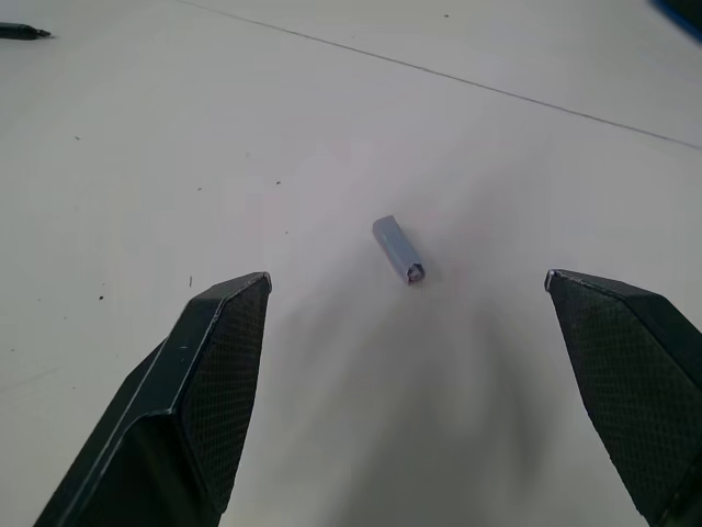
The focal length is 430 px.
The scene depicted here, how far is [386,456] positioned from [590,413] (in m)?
0.066

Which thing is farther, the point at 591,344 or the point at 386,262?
the point at 386,262

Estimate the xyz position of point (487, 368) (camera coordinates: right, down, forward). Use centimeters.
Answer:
(4.8, 3.5, 14.5)

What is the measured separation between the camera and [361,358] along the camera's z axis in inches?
5.91

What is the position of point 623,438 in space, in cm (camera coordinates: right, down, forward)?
(4.8, 3.0, 7.3)

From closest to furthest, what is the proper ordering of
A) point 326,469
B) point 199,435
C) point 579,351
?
point 199,435, point 579,351, point 326,469

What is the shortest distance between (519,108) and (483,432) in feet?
0.551

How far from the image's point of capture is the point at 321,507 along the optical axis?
12.2 cm

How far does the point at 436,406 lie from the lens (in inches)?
5.51

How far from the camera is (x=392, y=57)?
256 mm

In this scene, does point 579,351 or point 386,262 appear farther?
point 386,262

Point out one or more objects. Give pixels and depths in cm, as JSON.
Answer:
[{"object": "cap", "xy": [397, 248], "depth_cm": 16.8}]

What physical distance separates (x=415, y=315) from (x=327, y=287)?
35 millimetres

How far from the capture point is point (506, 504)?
121 mm

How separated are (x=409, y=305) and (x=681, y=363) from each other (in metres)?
0.103

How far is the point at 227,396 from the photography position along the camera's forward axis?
2.84 inches

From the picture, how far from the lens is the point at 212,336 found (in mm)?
68

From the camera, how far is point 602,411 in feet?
0.262
